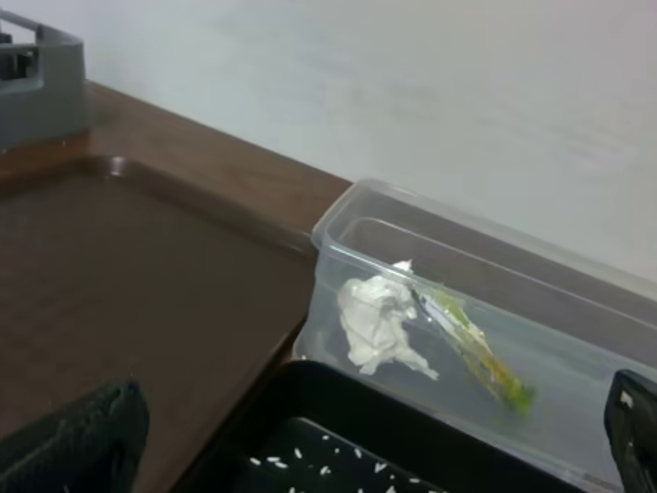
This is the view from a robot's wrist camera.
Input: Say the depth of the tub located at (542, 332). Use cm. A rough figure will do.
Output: I'd say 27 centimetres.
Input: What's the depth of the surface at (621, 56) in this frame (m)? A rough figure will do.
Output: Roughly 0.47 metres from the viewpoint.
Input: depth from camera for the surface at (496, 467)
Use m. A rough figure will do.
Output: Approximately 0.26 metres.
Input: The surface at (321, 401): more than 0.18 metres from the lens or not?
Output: Yes
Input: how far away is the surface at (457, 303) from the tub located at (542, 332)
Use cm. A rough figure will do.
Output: Roughly 5 centimetres.
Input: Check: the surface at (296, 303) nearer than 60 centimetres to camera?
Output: Yes
